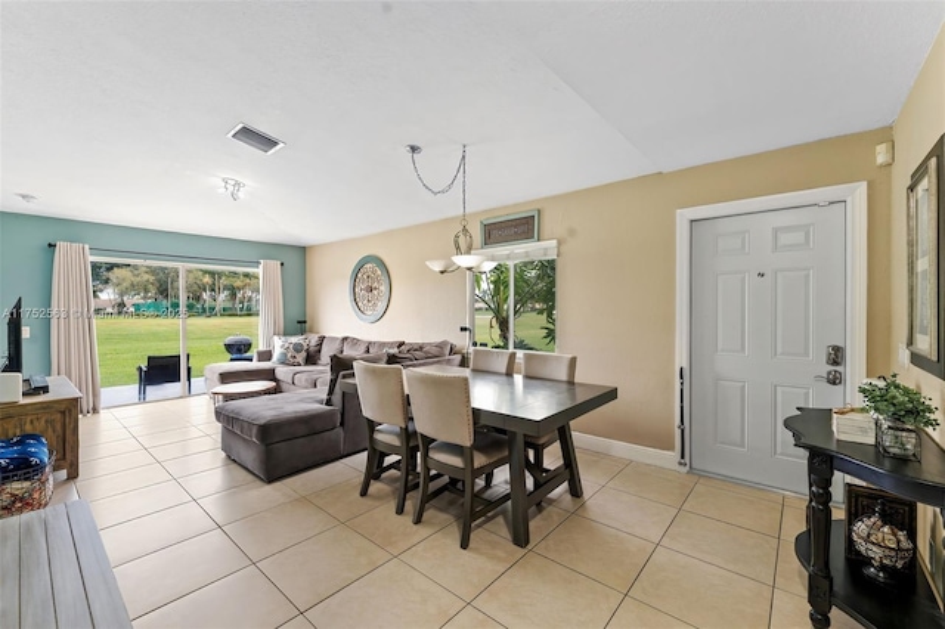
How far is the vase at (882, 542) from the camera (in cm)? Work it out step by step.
Endpoints: (858, 517), (906, 580)
Real span ≈ 34.1 cm
Span in the image = sqrt((906 - 858)^2 + (580 - 517)^2) = 79 px
Focal length ≈ 400 px
Depth = focal length * real span / span in the image = 400 * 34.1 / 79 = 172.7 cm
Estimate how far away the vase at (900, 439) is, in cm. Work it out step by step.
Endpoints: (875, 439), (920, 439)
Real span ≈ 16.6 cm
Span in the image = 920 - 875 = 45 px
Depth = focal length * real span / span in the image = 400 * 16.6 / 45 = 147.6 cm
